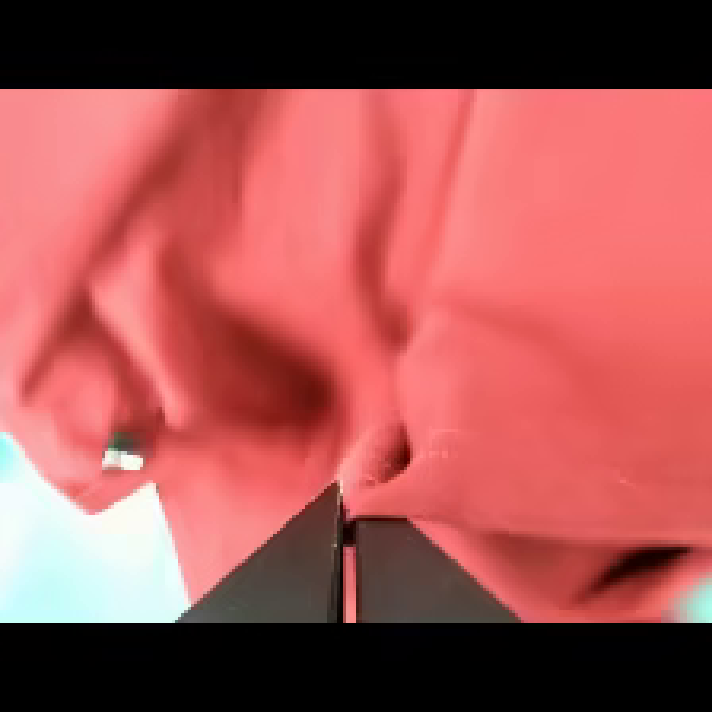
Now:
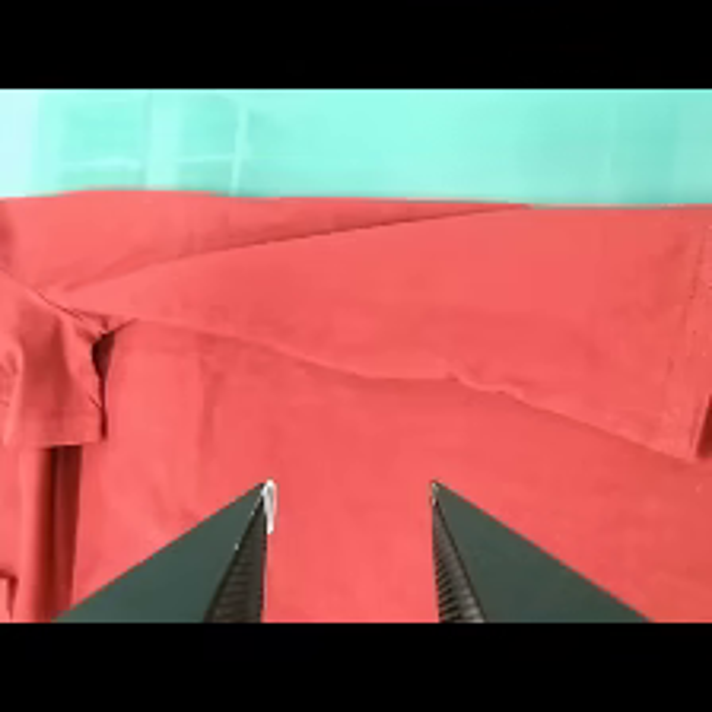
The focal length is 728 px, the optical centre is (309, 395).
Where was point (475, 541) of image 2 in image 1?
on the gripper
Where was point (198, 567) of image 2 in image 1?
on the gripper
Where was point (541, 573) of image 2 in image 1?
on the gripper
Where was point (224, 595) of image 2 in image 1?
on the gripper
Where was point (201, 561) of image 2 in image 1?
on the gripper
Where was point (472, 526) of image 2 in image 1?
on the gripper
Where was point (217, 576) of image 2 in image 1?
on the gripper
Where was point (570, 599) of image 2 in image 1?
on the gripper
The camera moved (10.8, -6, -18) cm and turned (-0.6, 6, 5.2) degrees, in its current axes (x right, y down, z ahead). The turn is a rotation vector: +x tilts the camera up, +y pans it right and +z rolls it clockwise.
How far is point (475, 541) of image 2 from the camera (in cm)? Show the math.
Match in image 1: it moves with the camera, so can't triangulate
Estimated depth ≈ 13.8 cm
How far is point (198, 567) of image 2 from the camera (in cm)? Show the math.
Match in image 1: it moves with the camera, so can't triangulate
Estimated depth ≈ 12.1 cm
